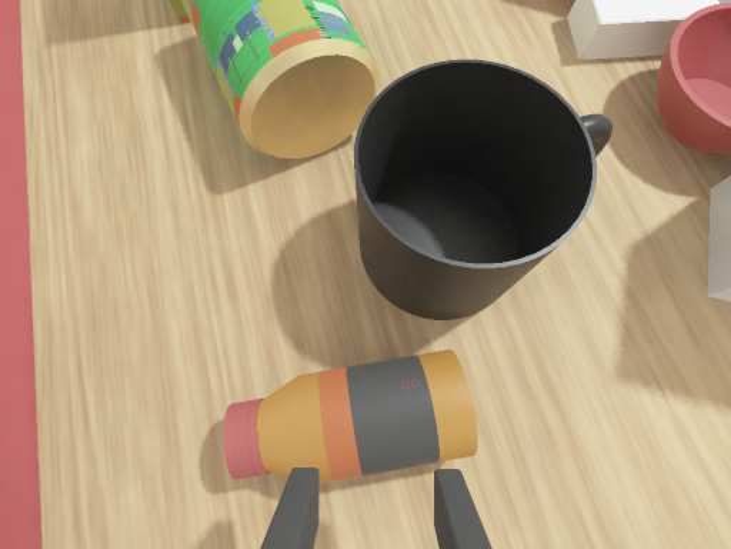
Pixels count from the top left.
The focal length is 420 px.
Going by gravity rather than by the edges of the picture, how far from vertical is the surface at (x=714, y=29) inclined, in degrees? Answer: 19°
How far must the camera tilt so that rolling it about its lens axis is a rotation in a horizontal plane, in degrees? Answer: 18°
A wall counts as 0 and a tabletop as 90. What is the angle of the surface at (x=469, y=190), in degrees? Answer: 90°
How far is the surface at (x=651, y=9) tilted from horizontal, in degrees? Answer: 0°
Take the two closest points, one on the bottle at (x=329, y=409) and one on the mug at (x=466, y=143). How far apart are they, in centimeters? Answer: 1.8 centimeters
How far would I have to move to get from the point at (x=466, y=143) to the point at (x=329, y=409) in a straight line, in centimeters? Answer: 14.1 centimeters
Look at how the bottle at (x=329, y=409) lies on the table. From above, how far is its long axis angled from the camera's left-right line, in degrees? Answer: 9°
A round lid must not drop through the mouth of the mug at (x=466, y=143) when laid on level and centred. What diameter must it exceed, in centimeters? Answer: 8.3 centimeters
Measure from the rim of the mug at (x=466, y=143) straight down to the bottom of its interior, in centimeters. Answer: 7.7 centimeters
